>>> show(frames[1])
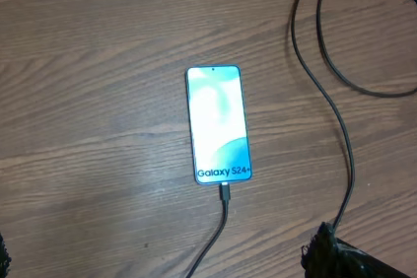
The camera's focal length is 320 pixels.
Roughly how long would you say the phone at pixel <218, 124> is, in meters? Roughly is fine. roughly 0.16 meters
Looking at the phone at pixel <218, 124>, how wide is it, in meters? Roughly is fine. roughly 0.08 meters
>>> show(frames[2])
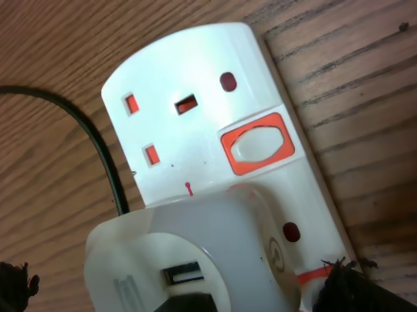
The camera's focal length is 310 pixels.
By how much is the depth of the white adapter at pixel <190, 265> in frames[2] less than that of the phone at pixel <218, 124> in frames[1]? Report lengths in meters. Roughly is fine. 0.35 meters
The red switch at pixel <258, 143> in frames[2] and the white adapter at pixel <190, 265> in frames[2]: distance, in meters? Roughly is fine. roughly 0.05 meters
